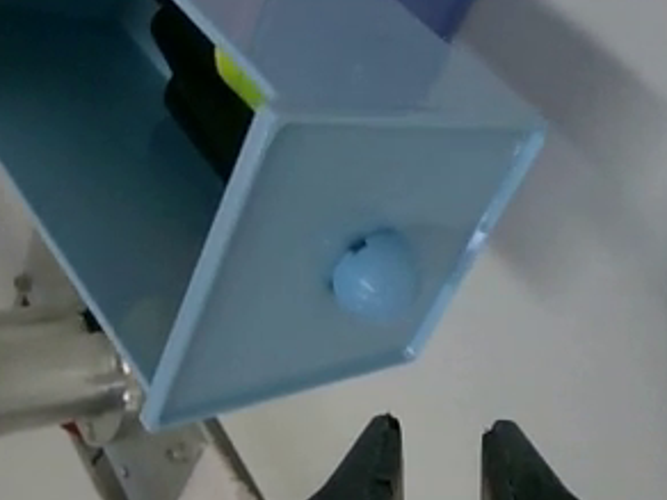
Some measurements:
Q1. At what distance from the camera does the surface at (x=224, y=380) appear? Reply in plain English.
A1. About 19.0 cm.

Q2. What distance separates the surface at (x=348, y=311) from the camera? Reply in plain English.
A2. Around 20.1 cm.

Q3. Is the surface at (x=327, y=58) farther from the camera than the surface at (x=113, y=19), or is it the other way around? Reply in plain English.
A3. The surface at (x=113, y=19), it's more distant.

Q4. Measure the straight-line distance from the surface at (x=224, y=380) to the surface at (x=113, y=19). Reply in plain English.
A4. Roughly 16.6 cm.

